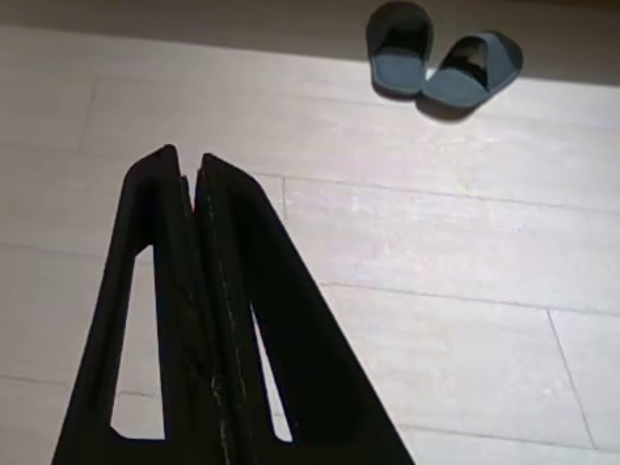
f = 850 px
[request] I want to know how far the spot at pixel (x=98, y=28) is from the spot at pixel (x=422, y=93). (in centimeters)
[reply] Approximately 53.4 centimeters
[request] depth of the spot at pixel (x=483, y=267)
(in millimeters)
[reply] Approximately 1133 millimeters
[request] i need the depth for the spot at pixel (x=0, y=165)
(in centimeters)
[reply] Approximately 108.5 centimeters
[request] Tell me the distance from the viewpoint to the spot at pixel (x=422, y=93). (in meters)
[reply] Approximately 1.384 meters
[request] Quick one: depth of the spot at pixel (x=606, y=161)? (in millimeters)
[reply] Approximately 1349 millimeters
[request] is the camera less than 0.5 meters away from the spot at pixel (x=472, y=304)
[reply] Nope
